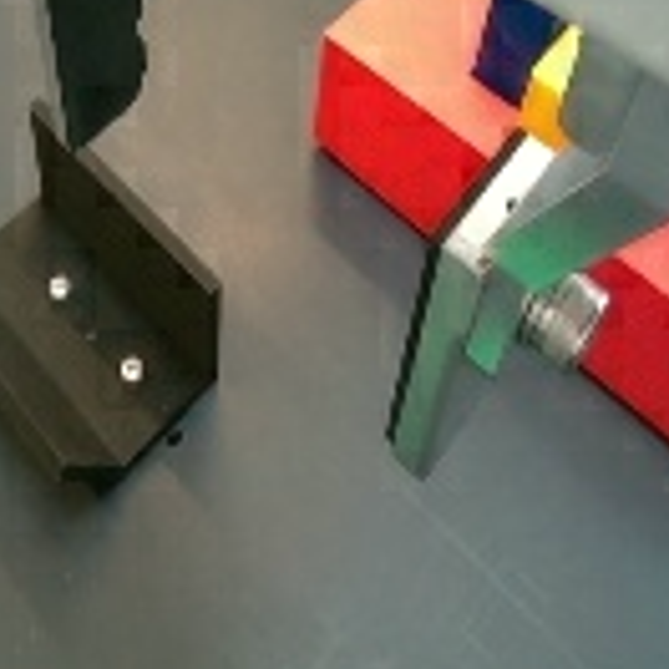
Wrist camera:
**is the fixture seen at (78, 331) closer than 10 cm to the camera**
no

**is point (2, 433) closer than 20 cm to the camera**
no

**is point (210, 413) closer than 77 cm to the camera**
yes

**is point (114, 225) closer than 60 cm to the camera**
yes

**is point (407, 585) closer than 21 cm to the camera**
no

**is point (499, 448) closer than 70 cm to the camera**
yes

